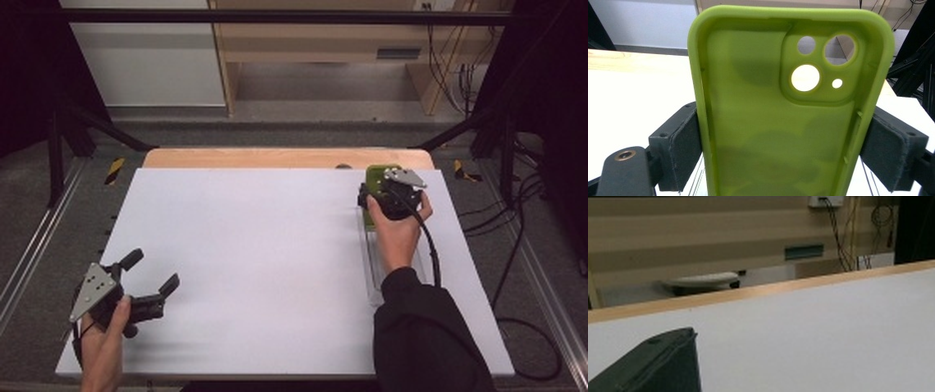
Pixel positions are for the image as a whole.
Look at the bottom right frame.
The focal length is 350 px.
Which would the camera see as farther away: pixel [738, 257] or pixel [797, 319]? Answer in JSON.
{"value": "pixel [738, 257]"}
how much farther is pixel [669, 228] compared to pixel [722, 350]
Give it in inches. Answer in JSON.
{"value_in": 43.0}
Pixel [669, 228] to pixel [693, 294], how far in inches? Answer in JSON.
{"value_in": 33.0}
